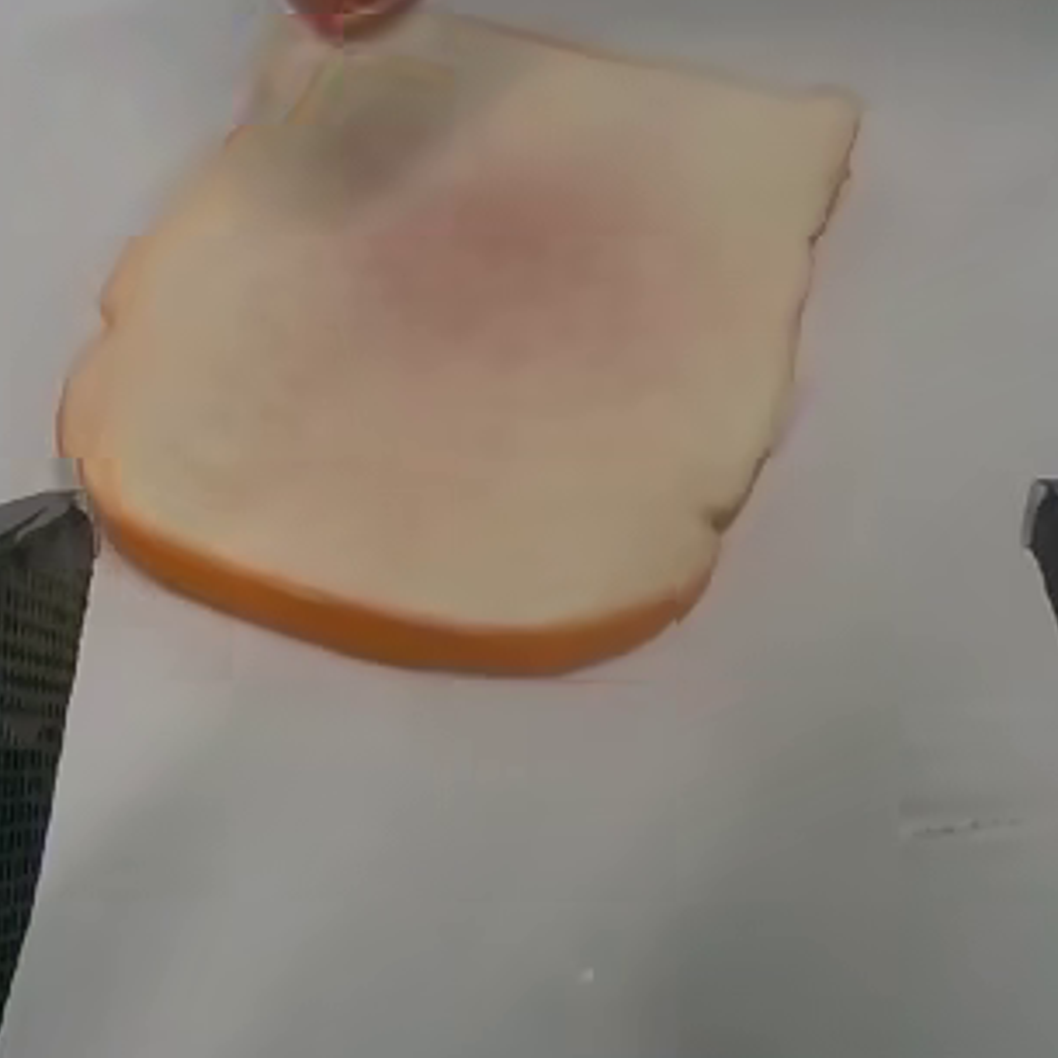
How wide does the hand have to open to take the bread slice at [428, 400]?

10.2 cm

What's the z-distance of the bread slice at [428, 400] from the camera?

19.5 cm

